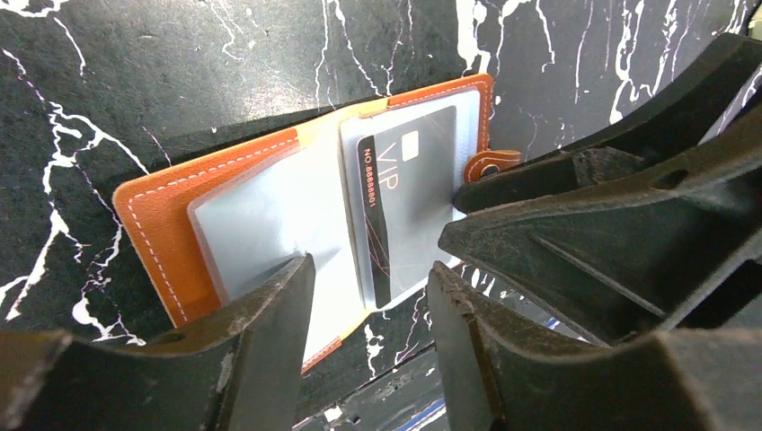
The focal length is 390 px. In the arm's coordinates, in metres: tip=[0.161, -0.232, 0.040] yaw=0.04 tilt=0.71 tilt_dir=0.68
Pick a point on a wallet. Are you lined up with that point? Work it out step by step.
Wallet: pixel (276, 199)
Spot straight below the gripper: (343, 245)
Error right in the picture ≈ -0.027 m
Error up in the picture ≈ 0.027 m
Picture right, in the arm's axes = (cos(yaw), sin(yaw)) = (cos(0.04), sin(0.04)) = (0.999, 0.040)
Picture up, in the arm's axes = (-sin(yaw), cos(yaw)) = (-0.040, 0.999)
Move = error right × picture right + error up × picture up = -0.027 × (0.999, 0.040) + 0.027 × (-0.040, 0.999) = (-0.028, 0.026) m
Goal = tip + move = (0.161, -0.232) + (-0.028, 0.026) = (0.133, -0.206) m
Distance to move = √((-0.028)² + 0.026²) = 0.038 m
Lined up (within 0.02 m)? 0.038 ≥ 0.02, so no
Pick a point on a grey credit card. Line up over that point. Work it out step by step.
Grey credit card: pixel (405, 154)
Spot straight below the gripper: (343, 245)
Error right in the picture ≈ 0.028 m
Error up in the picture ≈ 0.035 m
Picture right, in the arm's axes = (cos(yaw), sin(yaw)) = (cos(0.04), sin(0.04)) = (0.999, 0.040)
Picture up, in the arm's axes = (-sin(yaw), cos(yaw)) = (-0.040, 0.999)
Move = error right × picture right + error up × picture up = 0.028 × (0.999, 0.040) + 0.035 × (-0.040, 0.999) = (0.027, 0.036) m
Goal = tip + move = (0.161, -0.232) + (0.027, 0.036) = (0.188, -0.196) m
Distance to move = √(0.027² + 0.036²) = 0.045 m
Lined up to begin with (within 0.02 m)? 0.045 ≥ 0.02, so no
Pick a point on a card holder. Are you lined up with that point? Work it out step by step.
Card holder: pixel (155, 199)
Spot straight below the gripper: (343, 245)
Error right in the picture ≈ -0.064 m
Error up in the picture ≈ 0.037 m
Picture right, in the arm's axes = (cos(yaw), sin(yaw)) = (cos(0.04), sin(0.04)) = (0.999, 0.040)
Picture up, in the arm's axes = (-sin(yaw), cos(yaw)) = (-0.040, 0.999)
Move = error right × picture right + error up × picture up = -0.064 × (0.999, 0.040) + 0.037 × (-0.040, 0.999) = (-0.065, 0.034) m
Goal = tip + move = (0.161, -0.232) + (-0.065, 0.034) = (0.096, -0.198) m
Distance to move = √((-0.065)² + 0.034²) = 0.073 m
Lined up (within 0.02 m)? 0.073 ≥ 0.02, so no
